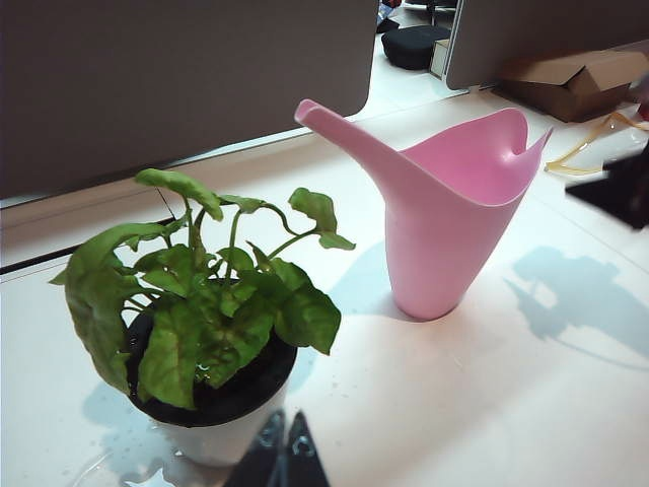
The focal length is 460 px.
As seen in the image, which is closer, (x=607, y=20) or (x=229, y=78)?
(x=229, y=78)

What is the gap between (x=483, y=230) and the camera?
43.0cm

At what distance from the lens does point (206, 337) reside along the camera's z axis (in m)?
0.27

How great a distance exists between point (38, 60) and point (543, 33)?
3.146ft

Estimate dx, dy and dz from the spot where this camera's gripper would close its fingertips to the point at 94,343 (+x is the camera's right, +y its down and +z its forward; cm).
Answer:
(-10.3, 0.9, 12.3)

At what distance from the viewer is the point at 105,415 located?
0.44m

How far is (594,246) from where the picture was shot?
671 millimetres

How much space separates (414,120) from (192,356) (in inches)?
31.51

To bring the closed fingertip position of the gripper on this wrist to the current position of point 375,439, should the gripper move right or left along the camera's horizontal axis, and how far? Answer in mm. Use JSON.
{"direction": "right", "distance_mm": 50}

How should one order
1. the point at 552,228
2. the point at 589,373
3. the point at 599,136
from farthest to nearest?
1. the point at 599,136
2. the point at 552,228
3. the point at 589,373

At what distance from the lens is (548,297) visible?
0.59 m

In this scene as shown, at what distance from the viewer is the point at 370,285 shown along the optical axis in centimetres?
58.8

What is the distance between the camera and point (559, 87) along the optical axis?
95.7 cm

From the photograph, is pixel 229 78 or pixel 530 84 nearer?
pixel 229 78

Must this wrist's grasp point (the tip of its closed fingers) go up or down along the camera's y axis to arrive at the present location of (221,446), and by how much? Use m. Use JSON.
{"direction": "down", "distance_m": 0.117}

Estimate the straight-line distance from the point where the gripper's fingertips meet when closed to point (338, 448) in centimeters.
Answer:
36.8

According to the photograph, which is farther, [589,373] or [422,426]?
[589,373]

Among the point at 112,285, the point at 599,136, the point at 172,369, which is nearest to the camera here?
the point at 112,285

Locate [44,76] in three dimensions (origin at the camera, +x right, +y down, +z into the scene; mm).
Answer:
(-359, -209, 574)

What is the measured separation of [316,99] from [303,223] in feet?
0.89

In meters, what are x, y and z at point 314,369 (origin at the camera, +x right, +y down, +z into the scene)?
(-0.019, 0.133, 0.492)

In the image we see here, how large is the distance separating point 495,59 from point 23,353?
3.265 feet

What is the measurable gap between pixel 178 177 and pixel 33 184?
0.48 metres

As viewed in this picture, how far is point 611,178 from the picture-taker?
0.41m

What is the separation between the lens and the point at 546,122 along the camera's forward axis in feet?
3.18

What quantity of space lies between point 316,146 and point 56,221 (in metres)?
0.43

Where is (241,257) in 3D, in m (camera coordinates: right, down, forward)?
(-0.069, 0.009, 0.347)
